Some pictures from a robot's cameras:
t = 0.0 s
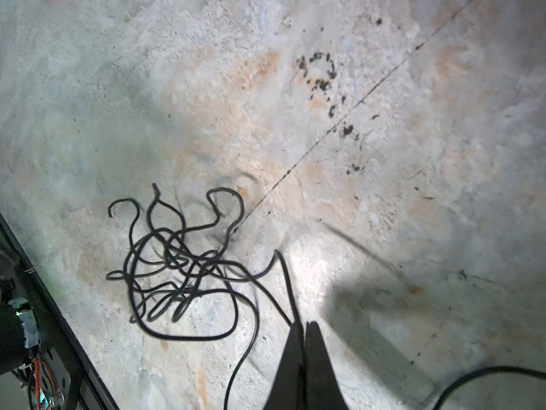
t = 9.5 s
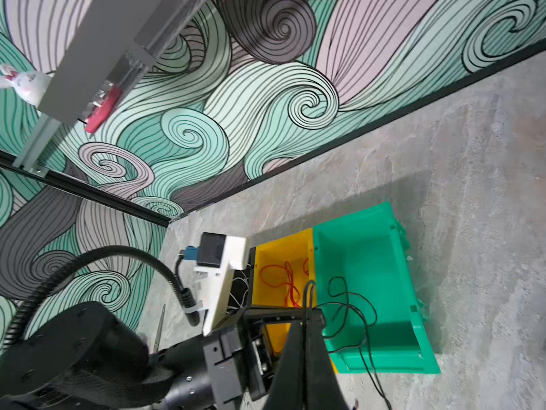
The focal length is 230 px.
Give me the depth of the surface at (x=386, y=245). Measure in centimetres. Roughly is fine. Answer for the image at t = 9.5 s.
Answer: around 34 cm
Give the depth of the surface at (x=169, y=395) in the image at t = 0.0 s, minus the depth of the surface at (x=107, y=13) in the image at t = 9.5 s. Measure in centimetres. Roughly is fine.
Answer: -5 cm
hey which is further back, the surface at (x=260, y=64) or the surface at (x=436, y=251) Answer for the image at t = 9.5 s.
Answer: the surface at (x=260, y=64)
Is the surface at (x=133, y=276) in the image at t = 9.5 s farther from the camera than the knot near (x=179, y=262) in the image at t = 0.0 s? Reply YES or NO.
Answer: YES
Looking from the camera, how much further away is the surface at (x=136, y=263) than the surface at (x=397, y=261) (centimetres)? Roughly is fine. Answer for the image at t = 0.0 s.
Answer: around 10 cm
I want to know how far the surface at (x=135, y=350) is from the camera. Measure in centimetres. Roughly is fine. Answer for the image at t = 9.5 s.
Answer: around 20 cm
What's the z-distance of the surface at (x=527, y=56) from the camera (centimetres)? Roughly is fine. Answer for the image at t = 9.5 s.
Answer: around 31 cm
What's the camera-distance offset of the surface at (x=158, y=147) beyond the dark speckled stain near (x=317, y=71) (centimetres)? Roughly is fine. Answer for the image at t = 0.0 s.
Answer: around 7 cm
